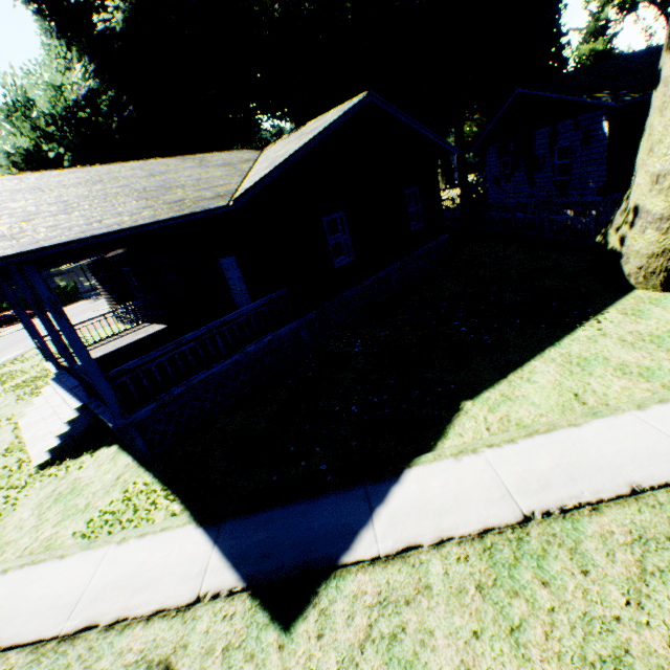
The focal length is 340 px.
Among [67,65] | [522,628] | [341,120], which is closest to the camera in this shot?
[522,628]

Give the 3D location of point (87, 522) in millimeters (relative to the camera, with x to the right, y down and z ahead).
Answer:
(-4293, 3258, 5809)

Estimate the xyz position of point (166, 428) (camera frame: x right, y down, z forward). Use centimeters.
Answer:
(-371, 207, 739)

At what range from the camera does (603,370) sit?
5996mm

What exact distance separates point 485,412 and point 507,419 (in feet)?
1.19

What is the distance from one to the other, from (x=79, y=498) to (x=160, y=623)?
404 cm

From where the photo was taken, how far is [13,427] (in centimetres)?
1089

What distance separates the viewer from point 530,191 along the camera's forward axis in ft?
63.0

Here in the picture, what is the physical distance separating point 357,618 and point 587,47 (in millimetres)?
54820

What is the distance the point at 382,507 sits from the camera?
4504 mm

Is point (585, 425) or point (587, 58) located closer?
point (585, 425)

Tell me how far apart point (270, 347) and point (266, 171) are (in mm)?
4493

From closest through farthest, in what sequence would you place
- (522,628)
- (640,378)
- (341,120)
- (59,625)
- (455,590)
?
1. (522,628)
2. (455,590)
3. (59,625)
4. (640,378)
5. (341,120)

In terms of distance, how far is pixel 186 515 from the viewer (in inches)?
211

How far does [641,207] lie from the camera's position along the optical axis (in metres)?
8.04

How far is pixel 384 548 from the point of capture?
3.99 meters

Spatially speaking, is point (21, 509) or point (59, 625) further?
point (21, 509)

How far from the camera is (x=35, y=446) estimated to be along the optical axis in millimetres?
8789

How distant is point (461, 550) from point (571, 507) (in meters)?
1.38

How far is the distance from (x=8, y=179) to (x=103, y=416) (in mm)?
6706

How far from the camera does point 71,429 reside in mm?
8383

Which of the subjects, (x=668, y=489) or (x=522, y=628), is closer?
(x=522, y=628)

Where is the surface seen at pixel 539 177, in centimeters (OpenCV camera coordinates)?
(1107, -852, 1812)
